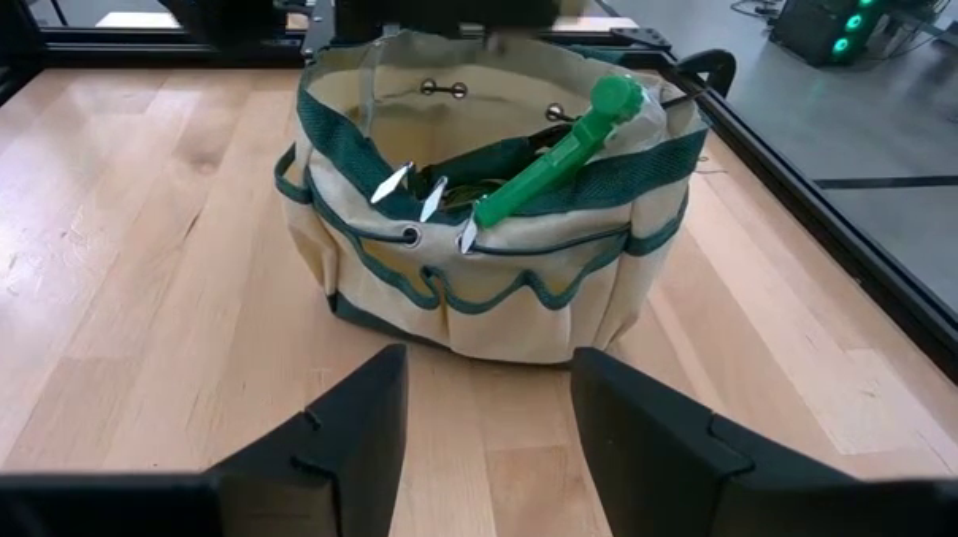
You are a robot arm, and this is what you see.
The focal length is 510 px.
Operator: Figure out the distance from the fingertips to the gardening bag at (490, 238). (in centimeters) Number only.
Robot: 11.0
